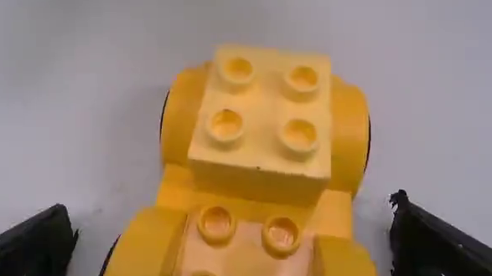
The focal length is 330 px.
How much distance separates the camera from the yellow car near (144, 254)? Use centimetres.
6.9 cm
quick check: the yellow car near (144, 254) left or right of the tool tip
left
